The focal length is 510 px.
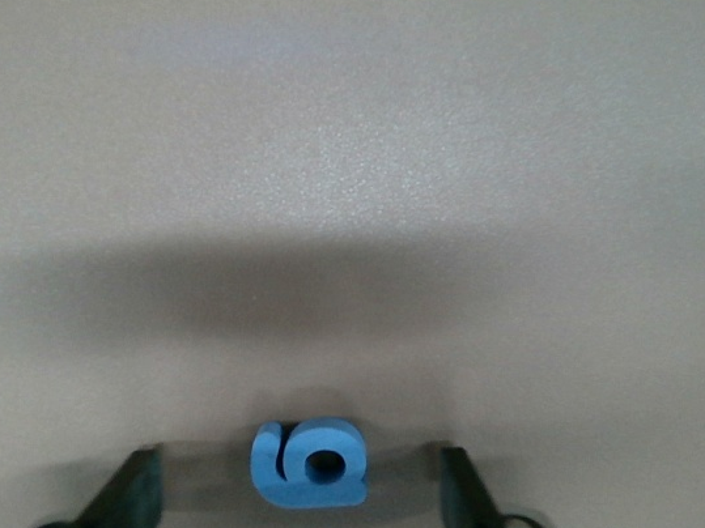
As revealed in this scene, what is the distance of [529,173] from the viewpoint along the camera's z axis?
149mm

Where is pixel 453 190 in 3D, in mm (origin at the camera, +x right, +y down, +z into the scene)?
(29, -21, 148)

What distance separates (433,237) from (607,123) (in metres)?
0.06

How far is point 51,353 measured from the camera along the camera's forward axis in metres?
0.14

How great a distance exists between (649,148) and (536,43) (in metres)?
0.04

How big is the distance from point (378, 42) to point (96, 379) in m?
0.13

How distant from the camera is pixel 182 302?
0.15m

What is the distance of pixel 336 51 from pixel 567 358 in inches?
4.44

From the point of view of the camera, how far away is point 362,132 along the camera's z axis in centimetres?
14.5

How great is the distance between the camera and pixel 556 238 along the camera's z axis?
151 mm

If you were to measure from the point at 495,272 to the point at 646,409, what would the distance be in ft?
0.21

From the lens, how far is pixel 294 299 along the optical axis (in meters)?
0.15

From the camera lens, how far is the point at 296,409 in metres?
0.15

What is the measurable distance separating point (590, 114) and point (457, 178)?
4.3 centimetres

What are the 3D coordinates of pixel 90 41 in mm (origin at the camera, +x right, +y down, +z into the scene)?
(-72, -62, 138)

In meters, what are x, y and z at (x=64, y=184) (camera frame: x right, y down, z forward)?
(-0.082, -0.023, 0.141)

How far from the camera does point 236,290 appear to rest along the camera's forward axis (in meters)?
0.15

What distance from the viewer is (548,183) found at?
14.9 cm
